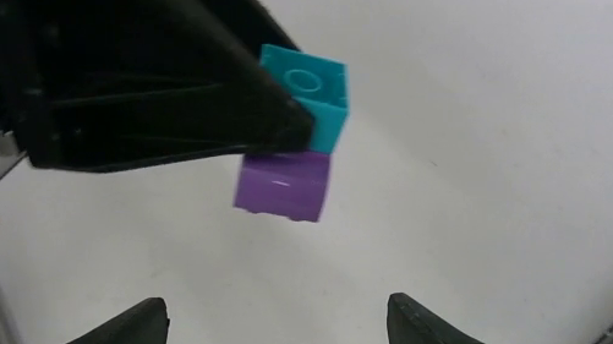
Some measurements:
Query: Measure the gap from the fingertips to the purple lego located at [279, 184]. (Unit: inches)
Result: About 1.7 inches
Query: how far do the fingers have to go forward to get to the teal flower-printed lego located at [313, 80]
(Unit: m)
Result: About 0.073 meters
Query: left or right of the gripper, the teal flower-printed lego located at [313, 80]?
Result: Right
